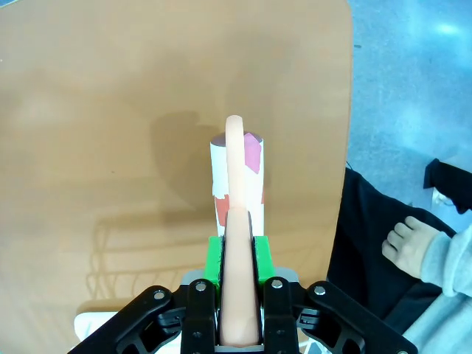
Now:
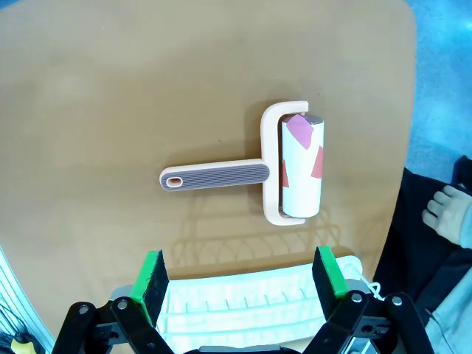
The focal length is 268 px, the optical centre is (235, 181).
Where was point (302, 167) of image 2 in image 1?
moved
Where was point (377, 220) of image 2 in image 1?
[316, 247]
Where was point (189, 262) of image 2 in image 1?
[106, 295]
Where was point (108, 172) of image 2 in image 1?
[16, 205]
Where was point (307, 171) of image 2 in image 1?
moved
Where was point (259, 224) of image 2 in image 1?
[171, 257]
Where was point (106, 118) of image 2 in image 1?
[8, 151]
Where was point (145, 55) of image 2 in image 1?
[36, 84]
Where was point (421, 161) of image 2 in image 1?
[390, 167]
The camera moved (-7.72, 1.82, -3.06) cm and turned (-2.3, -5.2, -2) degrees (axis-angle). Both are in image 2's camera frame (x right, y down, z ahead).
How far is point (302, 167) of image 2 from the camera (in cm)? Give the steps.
Match in image 1: it moved, so can't triangulate
Estimated depth ≈ 25.4 cm
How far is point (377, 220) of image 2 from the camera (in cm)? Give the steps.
Match in image 1: (316, 247)
Lens distortion: too large to triangulate
Estimated depth ≈ 35.3 cm
